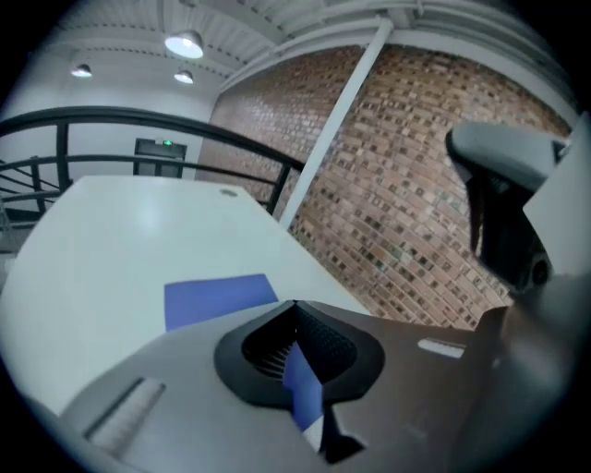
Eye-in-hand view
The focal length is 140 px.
What is the distance between the camera and pixel 259,119?
A) 158.6 cm B) 323.3 cm
A
how far behind pixel 300,270, depth-wise, is pixel 194,124?
A) 6.1 cm B) 18.4 cm C) 10.6 cm D) 3.5 cm
B
checking depth order, pixel 284,162 or pixel 205,154 nearer the camera?
A) pixel 284,162 B) pixel 205,154
A
Please report the distance between the lens and pixel 236,154.
A) 22.1 cm B) 46.2 cm C) 96.7 cm D) 202.3 cm
D
Find the distance between pixel 411,213 and the camera.
A) 17.9 cm B) 66.2 cm C) 34.4 cm D) 9.3 cm
B
Estimate, in the real 3D scene, the distance from pixel 411,213 to pixel 300,270.
A) 49.2 cm B) 121.6 cm C) 77.3 cm
C
Based on this photo, what's the distance between pixel 205,154 and pixel 259,119?
A) 324.5 cm B) 628.1 cm
A
